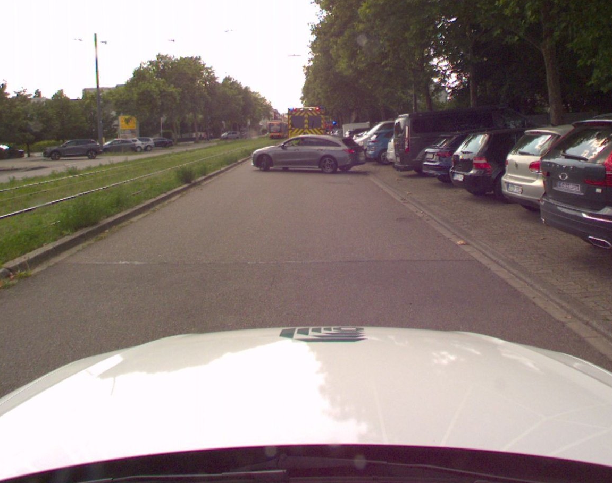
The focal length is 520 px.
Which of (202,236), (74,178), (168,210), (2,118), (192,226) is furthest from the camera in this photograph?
(2,118)

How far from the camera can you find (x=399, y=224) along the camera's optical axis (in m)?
8.73

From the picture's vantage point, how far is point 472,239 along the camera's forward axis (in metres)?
7.29

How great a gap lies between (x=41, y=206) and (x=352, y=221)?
23.0 ft

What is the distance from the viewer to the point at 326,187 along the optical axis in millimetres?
14113

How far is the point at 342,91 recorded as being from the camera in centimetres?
5870

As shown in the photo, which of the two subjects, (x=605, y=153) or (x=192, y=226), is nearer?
(x=605, y=153)

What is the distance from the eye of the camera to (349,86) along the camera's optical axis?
56695 millimetres

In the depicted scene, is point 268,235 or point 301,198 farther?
point 301,198

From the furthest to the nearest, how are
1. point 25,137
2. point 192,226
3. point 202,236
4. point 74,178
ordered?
point 25,137 → point 74,178 → point 192,226 → point 202,236

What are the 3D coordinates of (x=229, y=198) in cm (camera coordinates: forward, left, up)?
(1210, 176, 101)

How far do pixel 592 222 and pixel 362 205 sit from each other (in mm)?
5966

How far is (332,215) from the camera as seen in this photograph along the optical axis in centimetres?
960

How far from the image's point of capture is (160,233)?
26.5 ft

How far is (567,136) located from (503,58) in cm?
2965

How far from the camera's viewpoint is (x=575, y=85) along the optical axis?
2835 centimetres

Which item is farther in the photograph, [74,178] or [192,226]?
[74,178]

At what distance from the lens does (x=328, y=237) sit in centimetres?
768

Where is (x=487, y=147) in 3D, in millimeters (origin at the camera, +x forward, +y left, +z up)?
(9920, -3563, 1808)

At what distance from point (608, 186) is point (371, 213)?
5.31 meters

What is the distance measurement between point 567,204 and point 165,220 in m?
6.45

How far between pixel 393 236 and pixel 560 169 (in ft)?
8.94

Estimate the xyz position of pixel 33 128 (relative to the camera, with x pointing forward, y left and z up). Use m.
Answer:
(46.42, 24.85, 10.16)
